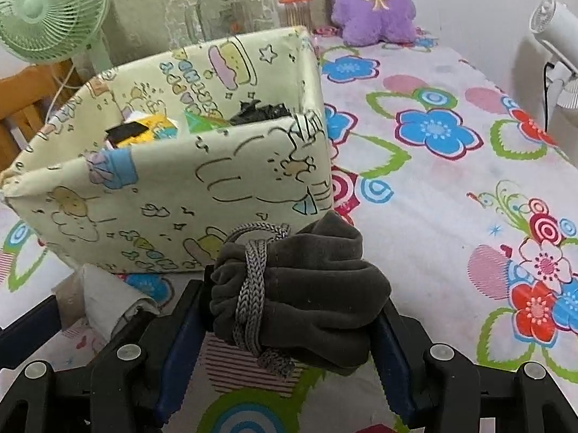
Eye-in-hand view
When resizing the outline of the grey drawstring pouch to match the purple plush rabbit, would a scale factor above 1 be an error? no
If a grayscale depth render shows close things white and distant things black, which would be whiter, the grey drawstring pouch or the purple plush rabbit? the grey drawstring pouch
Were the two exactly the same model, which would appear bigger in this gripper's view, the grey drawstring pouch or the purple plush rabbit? the grey drawstring pouch
